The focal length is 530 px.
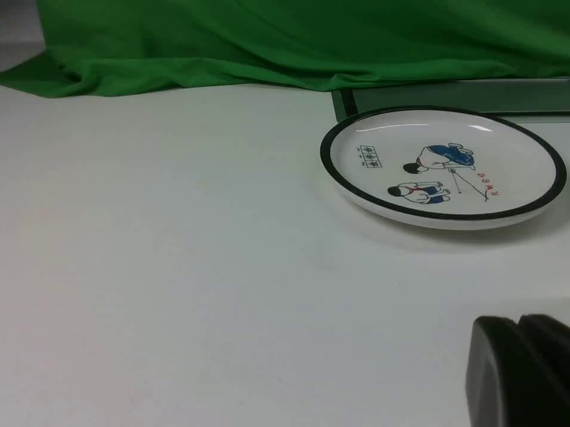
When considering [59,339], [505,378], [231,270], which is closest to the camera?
[505,378]

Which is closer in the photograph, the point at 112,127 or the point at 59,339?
the point at 59,339

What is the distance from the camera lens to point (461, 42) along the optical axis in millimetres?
606

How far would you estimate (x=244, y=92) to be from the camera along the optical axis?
619mm

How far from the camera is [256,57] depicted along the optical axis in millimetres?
619

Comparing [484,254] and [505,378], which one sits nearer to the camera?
[505,378]

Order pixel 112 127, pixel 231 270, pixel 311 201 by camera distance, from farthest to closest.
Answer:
pixel 112 127
pixel 311 201
pixel 231 270

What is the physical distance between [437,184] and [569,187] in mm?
111

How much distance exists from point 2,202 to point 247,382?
27.3 cm

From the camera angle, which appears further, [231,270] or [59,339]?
[231,270]

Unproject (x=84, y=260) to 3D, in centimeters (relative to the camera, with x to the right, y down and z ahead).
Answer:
(-13.7, 3.2, 37.4)

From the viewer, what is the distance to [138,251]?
0.38m

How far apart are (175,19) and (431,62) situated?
292 mm

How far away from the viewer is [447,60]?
0.61m

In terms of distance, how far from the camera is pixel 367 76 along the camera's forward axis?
606 millimetres

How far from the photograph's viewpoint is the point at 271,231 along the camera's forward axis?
395 millimetres

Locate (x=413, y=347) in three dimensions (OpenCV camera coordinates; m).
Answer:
(0.072, 0.076, 0.299)

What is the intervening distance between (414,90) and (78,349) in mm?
454

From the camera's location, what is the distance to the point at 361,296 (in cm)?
33.5

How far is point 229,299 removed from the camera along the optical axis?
33.7 centimetres

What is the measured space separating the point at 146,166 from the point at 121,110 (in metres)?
0.13

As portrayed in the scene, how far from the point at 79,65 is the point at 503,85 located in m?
0.48

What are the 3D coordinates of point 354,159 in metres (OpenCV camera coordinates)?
(0.060, -0.047, 0.464)
